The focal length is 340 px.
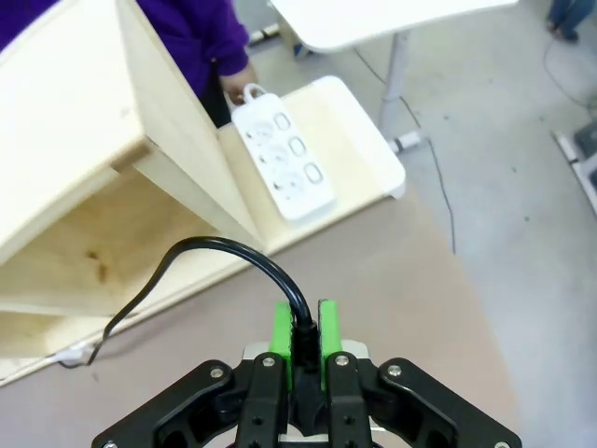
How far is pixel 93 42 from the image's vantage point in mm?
165

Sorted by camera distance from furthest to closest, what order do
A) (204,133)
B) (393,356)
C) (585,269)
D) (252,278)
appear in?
(585,269), (252,278), (393,356), (204,133)

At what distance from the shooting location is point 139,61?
183mm

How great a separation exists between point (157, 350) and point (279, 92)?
4.778 ft

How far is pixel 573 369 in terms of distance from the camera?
3.581ft

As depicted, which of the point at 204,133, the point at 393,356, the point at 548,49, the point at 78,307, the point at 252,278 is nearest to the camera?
the point at 78,307

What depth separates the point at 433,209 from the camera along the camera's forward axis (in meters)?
1.379

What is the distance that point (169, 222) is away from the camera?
1.388 ft

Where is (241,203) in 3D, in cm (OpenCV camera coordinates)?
(-6.7, -3.4, 38.9)

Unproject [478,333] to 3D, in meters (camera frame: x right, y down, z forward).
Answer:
(0.250, 0.141, 0.411)

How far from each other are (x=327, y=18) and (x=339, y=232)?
0.451 meters

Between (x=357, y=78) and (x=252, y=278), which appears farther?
(x=357, y=78)

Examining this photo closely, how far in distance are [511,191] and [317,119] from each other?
51.59 inches

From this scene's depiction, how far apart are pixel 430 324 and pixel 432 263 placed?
84 mm

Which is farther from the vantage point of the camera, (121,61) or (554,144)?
(554,144)

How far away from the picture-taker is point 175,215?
0.424 meters

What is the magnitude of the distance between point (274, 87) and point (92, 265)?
1.494m

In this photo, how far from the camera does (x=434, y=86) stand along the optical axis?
1533mm

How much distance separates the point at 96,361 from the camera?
1.498 ft

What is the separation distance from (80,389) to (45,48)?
0.523 m

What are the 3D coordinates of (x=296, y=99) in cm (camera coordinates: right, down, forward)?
(-0.4, -19.4, 46.9)

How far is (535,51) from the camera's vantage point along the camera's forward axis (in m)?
1.557

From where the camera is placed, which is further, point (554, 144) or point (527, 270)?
point (554, 144)
